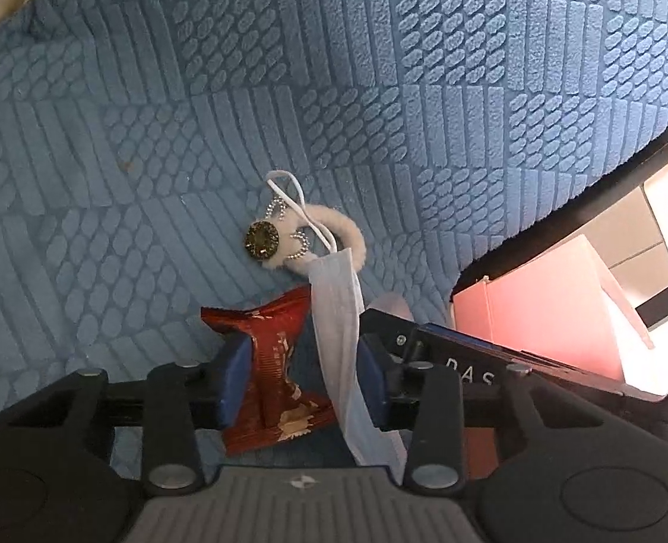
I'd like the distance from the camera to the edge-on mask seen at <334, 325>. It's about 17cm away.
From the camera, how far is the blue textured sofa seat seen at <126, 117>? Estimated at 20cm.
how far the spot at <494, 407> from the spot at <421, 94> Roughly 20cm.
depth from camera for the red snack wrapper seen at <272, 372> It's 17cm away.
